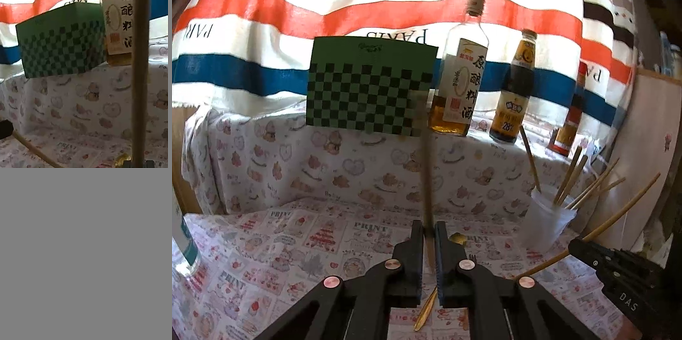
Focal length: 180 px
Is the surface at (x=85, y=160) further back in the scene than the surface at (x=76, y=146)?
Answer: No
distance from camera to the surface at (x=21, y=81)?
Answer: 0.476 meters
Which lies at the greater depth: the surface at (x=15, y=80) or the surface at (x=4, y=155)?
Answer: The surface at (x=15, y=80)
What is the depth value of the surface at (x=75, y=165)?
Answer: 0.302 meters
